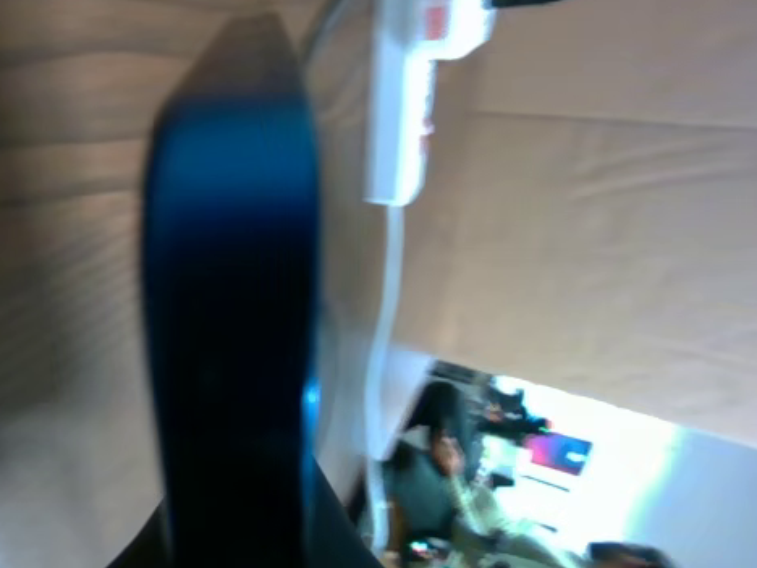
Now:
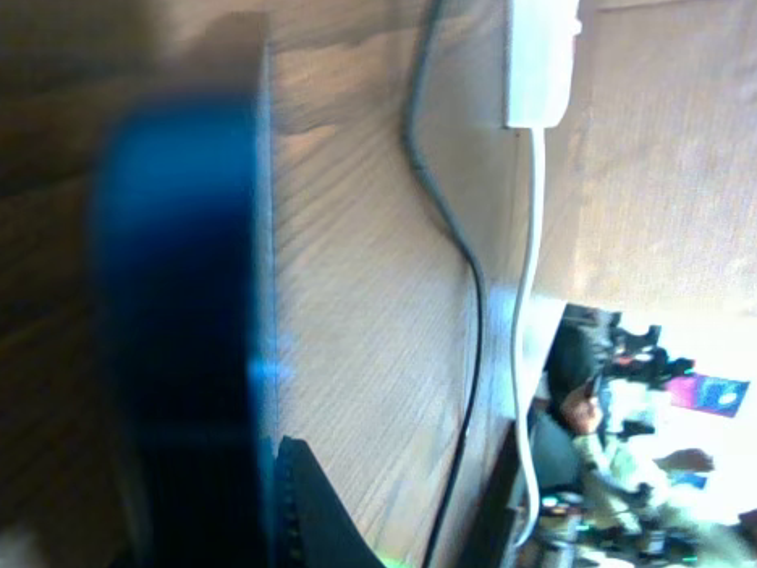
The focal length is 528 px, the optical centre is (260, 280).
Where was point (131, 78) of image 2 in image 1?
[21, 150]
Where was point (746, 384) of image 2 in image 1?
[590, 444]
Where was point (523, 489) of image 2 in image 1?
[370, 520]
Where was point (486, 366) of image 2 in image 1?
[339, 402]
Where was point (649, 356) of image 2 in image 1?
[517, 415]
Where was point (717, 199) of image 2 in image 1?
[553, 281]
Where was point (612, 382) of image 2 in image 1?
[485, 438]
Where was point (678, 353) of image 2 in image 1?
[536, 413]
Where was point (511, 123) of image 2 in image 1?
[368, 200]
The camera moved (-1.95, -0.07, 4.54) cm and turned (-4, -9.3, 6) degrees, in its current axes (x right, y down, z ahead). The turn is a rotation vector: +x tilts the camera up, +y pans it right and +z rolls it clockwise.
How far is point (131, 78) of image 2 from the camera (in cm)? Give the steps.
Same point in image 1: (21, 150)
Lens distortion: small
Corrected for the turn = (21, 150) rotated by (4, 9.3, -6) degrees = (101, 140)
Disparity in y = 140 - 78 = 62 px
Pixels from centre = 140 - 280 = -140 px
Depth = (focal length × move down - pixels from centre × move ahead) / disparity = (528 × (-0.07) - (-140) × 4.54) / 62 = (-36.96 - (-635.6)) / 62 = 598.64 / 62 = 9.7 cm
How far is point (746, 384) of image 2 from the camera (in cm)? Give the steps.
Same point in image 1: (590, 444)
Lens distortion: small
Corrected for the turn = (590, 444) rotated by (4, 9.3, -6) degrees = (732, 379)
Disparity in x = 732 - 746 = -14 px
Pixels from centre = 732 - 260 = 472 px
Depth = (focal length × move right - pixels from centre × move ahead) / disparity = (528 × (-1.95) - 472 × 4.54) / (-14) = (-1029.6 - 2142.88) / (-14) = -3172.48 / (-14) = 226.6 cm
